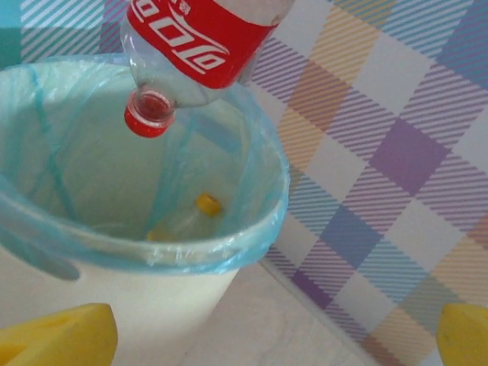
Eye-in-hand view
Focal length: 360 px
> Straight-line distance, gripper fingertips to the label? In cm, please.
The label sits 13.1 centimetres from the gripper's fingertips.
